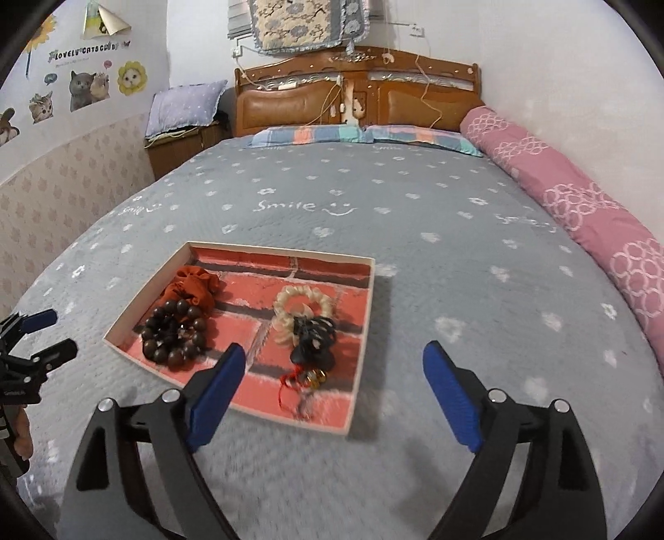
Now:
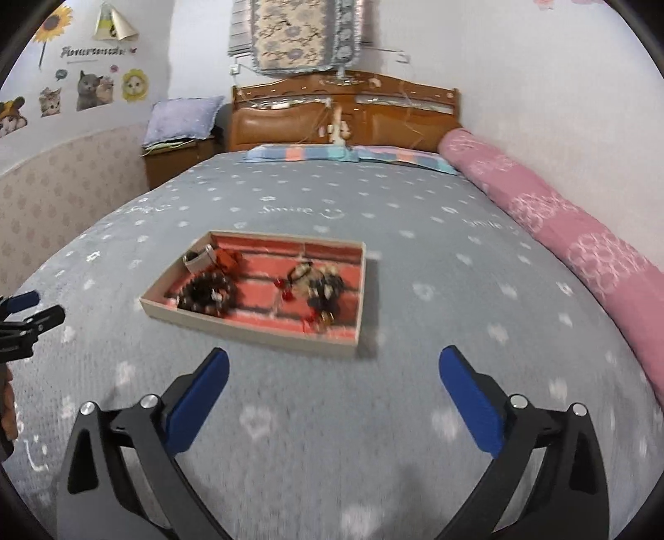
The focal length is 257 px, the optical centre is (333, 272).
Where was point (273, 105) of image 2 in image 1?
[279, 86]
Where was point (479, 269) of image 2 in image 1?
[517, 288]
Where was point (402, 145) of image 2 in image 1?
[420, 123]
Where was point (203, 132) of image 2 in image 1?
[206, 118]
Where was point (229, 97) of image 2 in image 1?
[233, 80]
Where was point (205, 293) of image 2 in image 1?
[170, 329]
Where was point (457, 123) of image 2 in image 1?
[479, 100]
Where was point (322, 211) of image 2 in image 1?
[327, 206]
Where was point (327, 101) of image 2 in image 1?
[337, 78]
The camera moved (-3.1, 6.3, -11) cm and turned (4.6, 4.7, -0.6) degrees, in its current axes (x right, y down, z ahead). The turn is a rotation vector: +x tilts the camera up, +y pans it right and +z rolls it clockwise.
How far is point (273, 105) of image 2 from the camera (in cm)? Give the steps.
Match in image 1: (279, 86)
Lens distortion: too large to triangulate
Estimated depth ≈ 162.4 cm
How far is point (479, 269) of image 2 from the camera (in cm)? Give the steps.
Match in image 1: (517, 288)
Lens distortion: too large to triangulate
Estimated depth ≈ 46.4 cm
